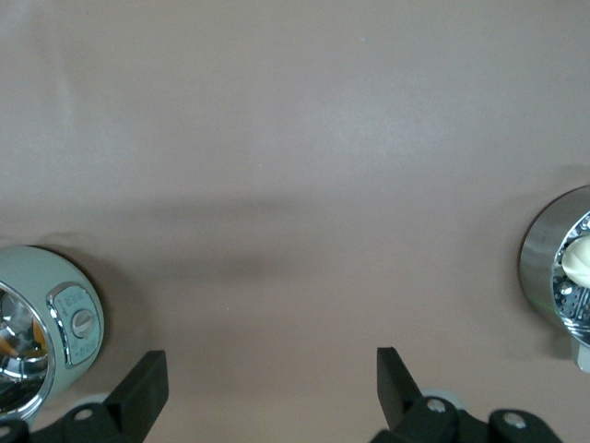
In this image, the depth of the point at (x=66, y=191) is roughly 0.572 metres.
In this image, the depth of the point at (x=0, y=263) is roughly 0.489 metres.
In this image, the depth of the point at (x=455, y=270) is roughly 0.561 metres.
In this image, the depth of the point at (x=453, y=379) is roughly 0.593 metres.
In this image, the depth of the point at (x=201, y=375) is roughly 0.615 metres.
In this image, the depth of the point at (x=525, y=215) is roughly 0.541 metres.
